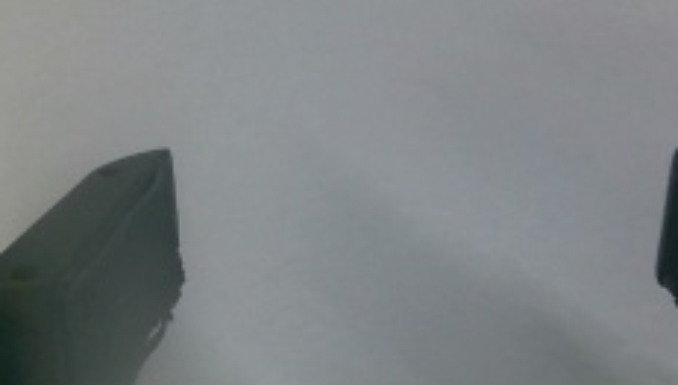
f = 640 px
Operator: Taking 4.1 inches as the threshold, is the spot at (562, 174) beyond it from the camera?
Robot: yes
Operator: Let me know the depth of the spot at (130, 271). Report lengths in inches.
Robot: 3.2
Operator: How far does the spot at (165, 283) lie from the point of view of this shot? Report lengths in inches.
Robot: 3.7
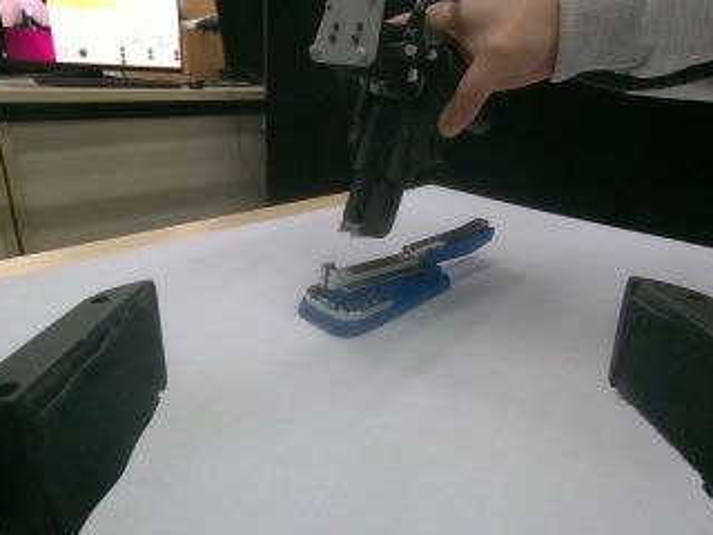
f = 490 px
Operator: Taking 20 inches as the threshold, is the spot at (464, 473) beyond it from the camera?
Robot: no
Operator: Let me know the depth of the spot at (502, 507). Report lengths in inches.
Robot: 8.3
Operator: How far does the spot at (235, 306) lie from the point of view of this shot? Report lengths in inches.
Robot: 14.1
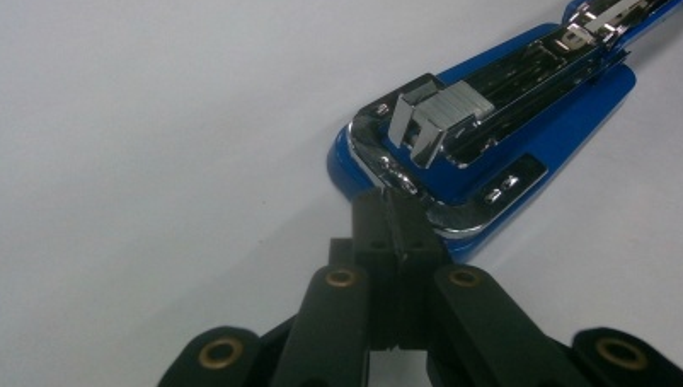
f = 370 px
Operator: Taking 11 inches as the threshold, is the spot at (627, 86) beyond it from the camera?
Robot: no
Operator: Let me know the depth of the spot at (147, 340). Report lengths in inches.
Robot: 3.7
Operator: How far does the spot at (322, 36) lie from the point of view of this shot? Report lengths in inches.
Robot: 6.4
